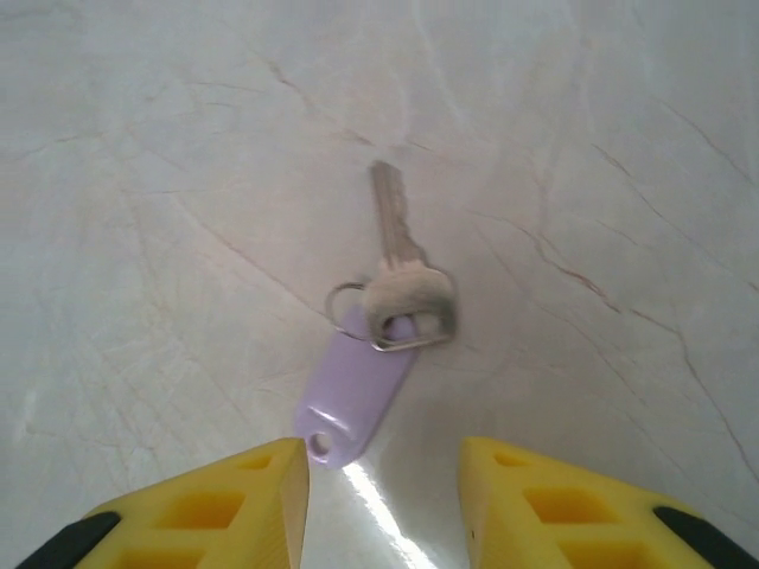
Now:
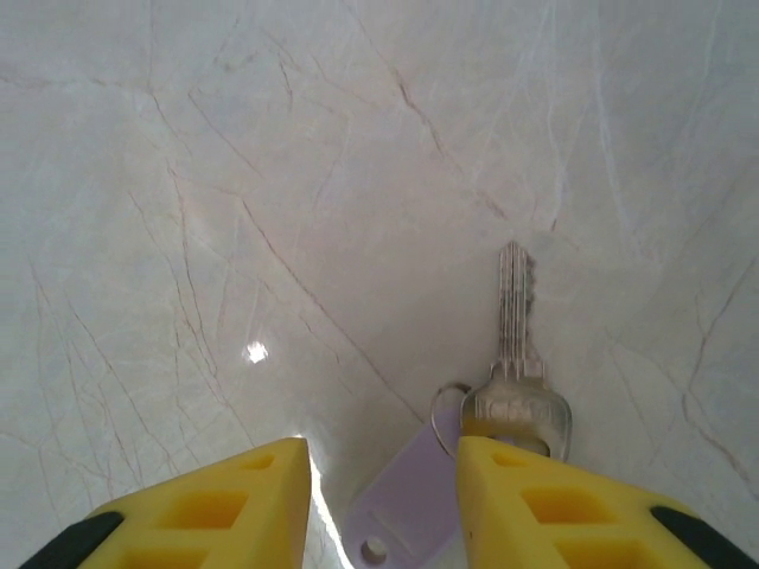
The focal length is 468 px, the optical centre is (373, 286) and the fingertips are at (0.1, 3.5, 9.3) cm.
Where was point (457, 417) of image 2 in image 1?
[360, 314]
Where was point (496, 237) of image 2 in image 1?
[365, 161]
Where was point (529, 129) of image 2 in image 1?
[374, 70]
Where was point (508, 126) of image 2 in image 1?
[358, 74]
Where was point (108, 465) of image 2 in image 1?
[116, 435]
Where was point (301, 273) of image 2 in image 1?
[229, 237]
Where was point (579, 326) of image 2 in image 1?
[442, 211]
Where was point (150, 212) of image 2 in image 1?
[113, 226]
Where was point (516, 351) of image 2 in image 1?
[396, 246]
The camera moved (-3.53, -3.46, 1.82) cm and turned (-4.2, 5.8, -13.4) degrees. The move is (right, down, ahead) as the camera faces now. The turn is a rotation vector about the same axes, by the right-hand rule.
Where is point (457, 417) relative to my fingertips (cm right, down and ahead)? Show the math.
In image 1: (360, 314)
Lens distortion: small
With the camera's turn undone = (360, 314) rotated by (4.2, -5.8, 13.4) degrees = (311, 271)
Disparity in x = 311 − 457 = -146 px
Pixels from centre = 311 − 373 = -62 px
Depth = (focal length × move right − pixels from centre × move ahead) ÷ disparity = (468 × (-3.53) − (-62) × 1.82) ÷ (-146) = (-1652.04 − (-112.84)) ÷ (-146) = -1539.2 ÷ (-146) = 10.5 cm
Right of the camera = (x − centre x) × depth ÷ focal length = (457 − 373) × 10.5 ÷ 468 = 1.9 cm
Down from the camera = (y − centre y) × depth ÷ focal length = (417 − 286) × 10.5 ÷ 468 = 2.9 cm
From the fingertips = (right, down, depth) − fingertips = (1.9, 2.9, 10.5) − (0.1, 3.5, 9.3) = (1.8, -0.6, 1.2) cm
Is that point where the fingertips would close? maybe
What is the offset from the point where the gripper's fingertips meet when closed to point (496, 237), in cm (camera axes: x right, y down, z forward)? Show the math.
In image 1: (365, 161)
Lens distortion: small
With the camera's turn undone = (365, 161) rotated by (4.2, -5.8, 13.4) degrees = (351, 119)
Disparity in x = 351 − 496 = -145 px
Pixels from centre = 351 − 373 = -22 px
Depth = (focal length × move right − pixels from centre × move ahead) ÷ disparity = (468 × (-3.53) − (-22) × 1.82) ÷ (-145) = (-1652.04 − (-40.04)) ÷ (-145) = -1612 ÷ (-145) = 11.1 cm
Right of the camera = (x − centre x) × depth ÷ focal length = (496 − 373) × 11.1 ÷ 468 = 2.9 cm
Down from the camera = (y − centre y) × depth ÷ focal length = (237 − 286) × 11.1 ÷ 468 = -1.2 cm
From the fingertips = (right, down, depth) − fingertips = (2.9, -1.2, 11.1) − (0.1, 3.5, 9.3) = (2.8, -4.7, 1.8) cm
Is that point where the fingertips would close? no
